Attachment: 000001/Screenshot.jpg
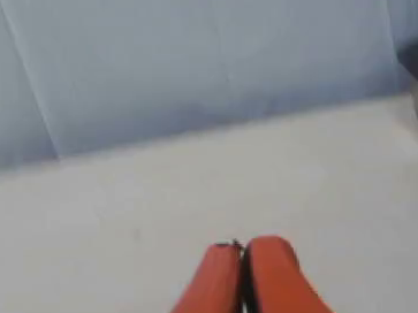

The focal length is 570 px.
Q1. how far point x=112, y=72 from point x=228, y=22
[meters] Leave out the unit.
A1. 0.163

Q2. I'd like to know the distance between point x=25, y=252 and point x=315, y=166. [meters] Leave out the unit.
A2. 0.310

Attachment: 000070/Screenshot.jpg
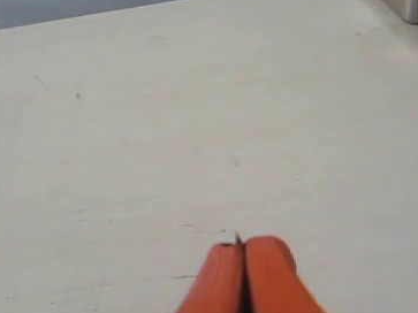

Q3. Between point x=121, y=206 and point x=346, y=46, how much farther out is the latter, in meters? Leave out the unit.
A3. 0.129

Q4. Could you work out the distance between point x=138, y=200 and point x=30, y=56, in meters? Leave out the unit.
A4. 0.277

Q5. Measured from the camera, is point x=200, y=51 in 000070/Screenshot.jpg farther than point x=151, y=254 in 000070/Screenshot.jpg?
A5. yes

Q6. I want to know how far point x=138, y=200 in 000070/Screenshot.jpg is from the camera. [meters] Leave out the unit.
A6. 0.413

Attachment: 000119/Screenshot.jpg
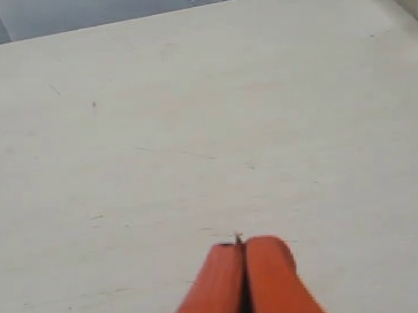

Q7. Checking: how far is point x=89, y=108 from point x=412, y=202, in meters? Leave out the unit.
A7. 0.305

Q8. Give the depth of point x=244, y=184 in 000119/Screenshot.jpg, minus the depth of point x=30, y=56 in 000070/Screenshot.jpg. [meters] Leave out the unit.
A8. -0.197

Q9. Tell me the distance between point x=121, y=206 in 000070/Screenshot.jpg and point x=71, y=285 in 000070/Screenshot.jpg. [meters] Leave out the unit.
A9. 0.069

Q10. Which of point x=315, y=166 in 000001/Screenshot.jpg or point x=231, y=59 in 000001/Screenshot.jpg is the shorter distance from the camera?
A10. point x=315, y=166 in 000001/Screenshot.jpg

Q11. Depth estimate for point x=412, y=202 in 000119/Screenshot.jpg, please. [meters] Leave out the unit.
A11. 0.370

